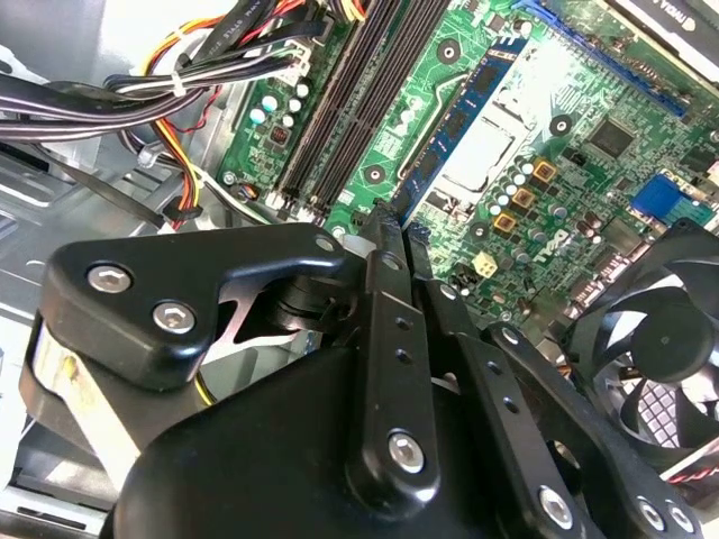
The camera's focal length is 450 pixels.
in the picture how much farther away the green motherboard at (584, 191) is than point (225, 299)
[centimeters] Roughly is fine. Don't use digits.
seventeen centimetres
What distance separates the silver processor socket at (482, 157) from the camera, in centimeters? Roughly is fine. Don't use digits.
twenty-five centimetres
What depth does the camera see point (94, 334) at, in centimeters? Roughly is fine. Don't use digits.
seven centimetres
